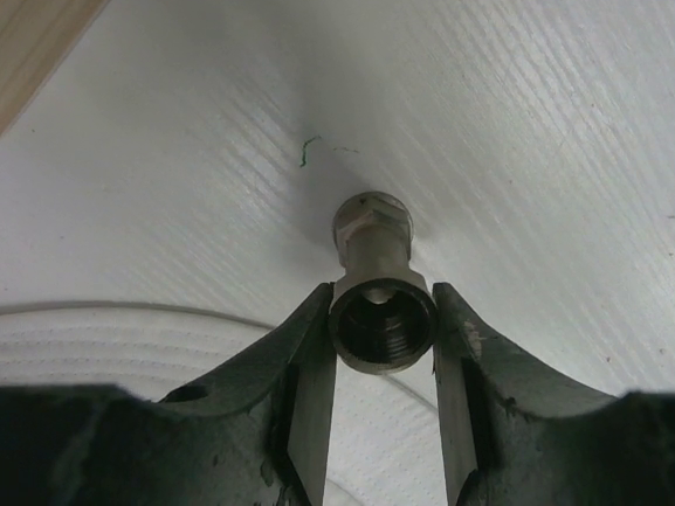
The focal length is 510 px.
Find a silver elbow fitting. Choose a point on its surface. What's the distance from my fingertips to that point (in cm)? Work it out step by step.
Where the fingertips would meet: pixel (385, 290), depth ≈ 14.9 cm
Silver elbow fitting: pixel (381, 316), depth ≈ 12.7 cm
Forward = object depth - fingertip depth = 12.7 - 14.9 = -2.2 cm
Right of the fingertips ≈ -0.1 cm
Down from the fingertips ≈ 0.4 cm
Total distance = sqrt(forward^2 + right^2 + down^2) = sqrt((-2.2)^2 + (-0.1)^2 + 0.4^2) = 2.2 cm
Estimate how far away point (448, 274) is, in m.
0.171
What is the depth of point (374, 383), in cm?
18.7
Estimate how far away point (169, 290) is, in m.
0.168
